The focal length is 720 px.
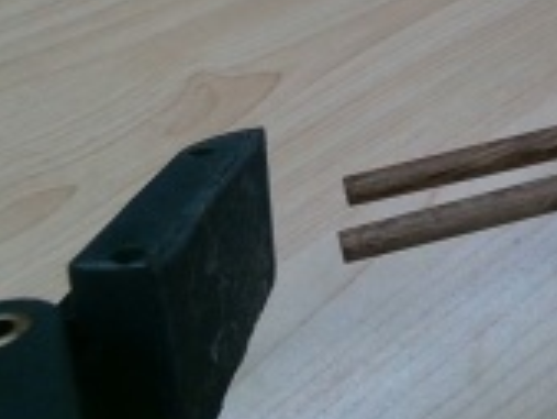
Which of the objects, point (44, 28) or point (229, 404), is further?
point (44, 28)

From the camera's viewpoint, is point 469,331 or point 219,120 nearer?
point 469,331

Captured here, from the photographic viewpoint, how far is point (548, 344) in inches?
6.38

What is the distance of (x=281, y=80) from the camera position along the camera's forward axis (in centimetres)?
22.6

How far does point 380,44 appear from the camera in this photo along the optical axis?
8.99 inches

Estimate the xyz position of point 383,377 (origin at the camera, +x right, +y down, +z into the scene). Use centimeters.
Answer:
(2.4, 3.8, 16.6)

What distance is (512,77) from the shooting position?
21.1 cm

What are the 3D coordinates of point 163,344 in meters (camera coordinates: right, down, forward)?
(-0.010, 0.013, 0.073)

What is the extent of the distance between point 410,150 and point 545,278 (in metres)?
0.05

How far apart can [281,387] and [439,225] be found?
0.08m

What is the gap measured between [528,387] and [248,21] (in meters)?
0.15

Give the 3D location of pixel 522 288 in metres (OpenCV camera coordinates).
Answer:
(0.060, 0.020, 0.171)

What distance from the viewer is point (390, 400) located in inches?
6.40

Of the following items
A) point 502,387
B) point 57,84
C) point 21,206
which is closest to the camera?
point 502,387

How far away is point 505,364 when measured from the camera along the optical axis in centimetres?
16.2

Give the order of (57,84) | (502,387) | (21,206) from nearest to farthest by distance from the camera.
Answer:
1. (502,387)
2. (21,206)
3. (57,84)

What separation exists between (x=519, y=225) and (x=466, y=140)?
3.2 cm

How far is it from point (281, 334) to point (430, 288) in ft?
0.12

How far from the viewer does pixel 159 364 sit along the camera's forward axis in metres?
0.07

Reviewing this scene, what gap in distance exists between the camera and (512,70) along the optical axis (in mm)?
213

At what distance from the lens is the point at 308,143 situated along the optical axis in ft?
0.69

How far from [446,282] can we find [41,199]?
113 millimetres
